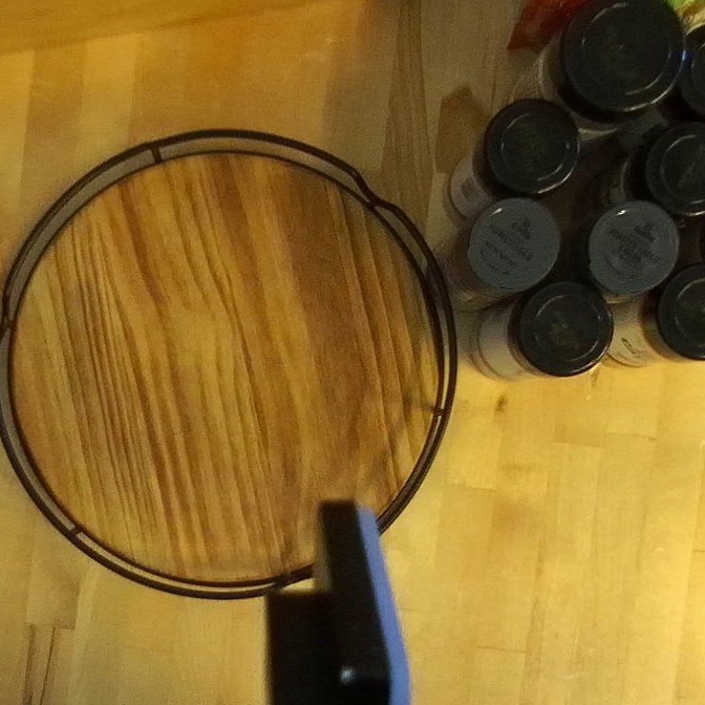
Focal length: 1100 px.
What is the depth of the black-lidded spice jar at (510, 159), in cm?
50.6
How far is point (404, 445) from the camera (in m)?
0.587
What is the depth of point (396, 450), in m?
0.587
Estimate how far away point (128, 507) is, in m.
0.592
